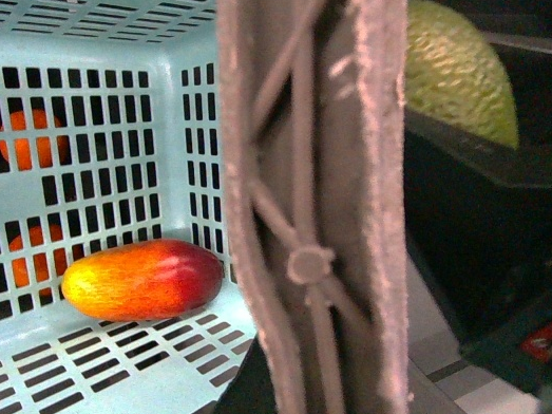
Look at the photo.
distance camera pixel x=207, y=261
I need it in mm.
roughly 317 millimetres
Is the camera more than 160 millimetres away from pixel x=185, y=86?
yes
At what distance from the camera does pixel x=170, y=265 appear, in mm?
roughly 300 millimetres
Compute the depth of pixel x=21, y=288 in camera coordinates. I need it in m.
roughly 0.288 metres
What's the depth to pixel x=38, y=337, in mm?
roughly 287 millimetres
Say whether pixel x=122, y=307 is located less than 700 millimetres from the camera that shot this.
yes
